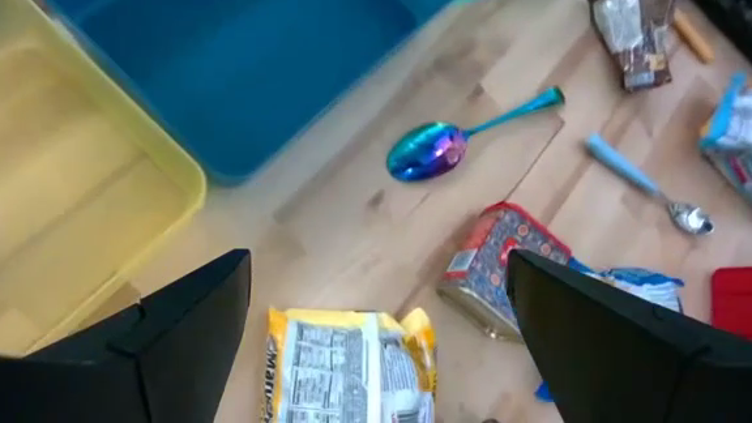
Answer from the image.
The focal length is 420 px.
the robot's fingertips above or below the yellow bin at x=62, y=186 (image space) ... Below.
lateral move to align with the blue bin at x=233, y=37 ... Left 10 centimetres.
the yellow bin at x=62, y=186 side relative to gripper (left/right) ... Left.
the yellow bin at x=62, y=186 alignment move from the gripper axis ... Left 19 centimetres / down 3 centimetres.
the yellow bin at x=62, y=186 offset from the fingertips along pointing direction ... 16 centimetres.
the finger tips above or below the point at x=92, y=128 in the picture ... Below.
